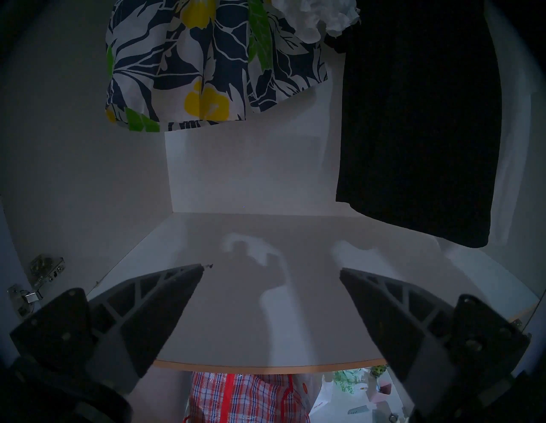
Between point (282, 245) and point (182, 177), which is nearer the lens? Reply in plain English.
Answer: Closer: point (282, 245)
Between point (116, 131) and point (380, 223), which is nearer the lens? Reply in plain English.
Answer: Closer: point (116, 131)
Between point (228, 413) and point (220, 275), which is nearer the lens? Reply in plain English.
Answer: Closer: point (220, 275)
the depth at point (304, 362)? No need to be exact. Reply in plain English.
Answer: It's roughly 27 centimetres from the lens.
